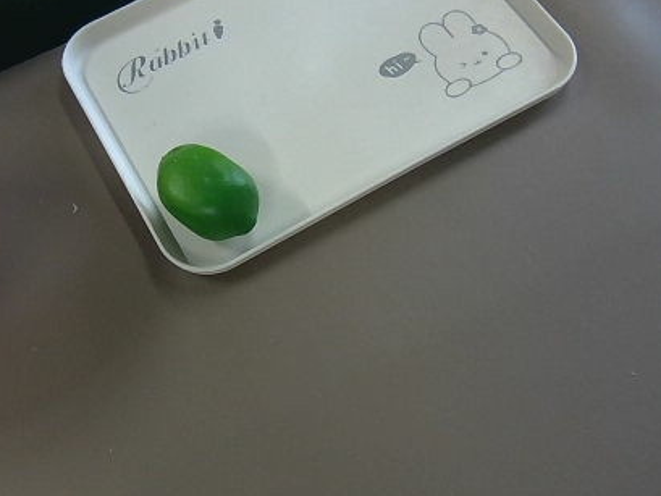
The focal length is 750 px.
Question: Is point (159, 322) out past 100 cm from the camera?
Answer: no

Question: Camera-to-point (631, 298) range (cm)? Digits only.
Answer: 44.8

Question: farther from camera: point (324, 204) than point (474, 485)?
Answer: yes

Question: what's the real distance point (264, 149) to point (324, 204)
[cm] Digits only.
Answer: 5.8

